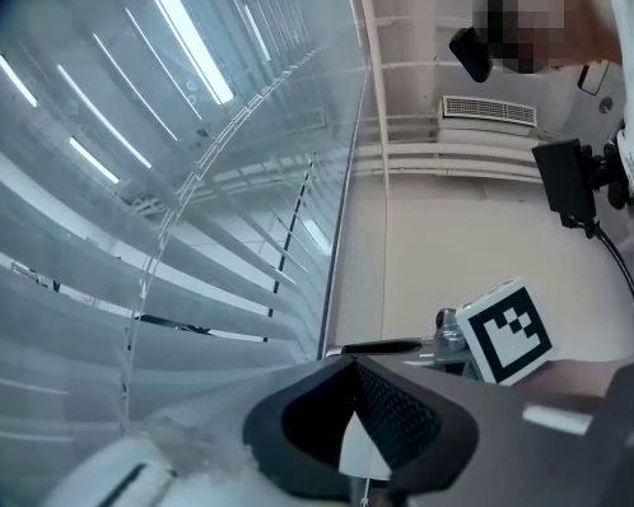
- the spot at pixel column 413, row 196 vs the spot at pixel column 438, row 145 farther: the spot at pixel column 413, row 196
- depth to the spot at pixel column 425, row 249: 1.42 metres
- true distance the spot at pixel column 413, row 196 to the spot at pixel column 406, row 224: 0.35 metres
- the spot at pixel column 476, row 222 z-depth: 1.36 metres
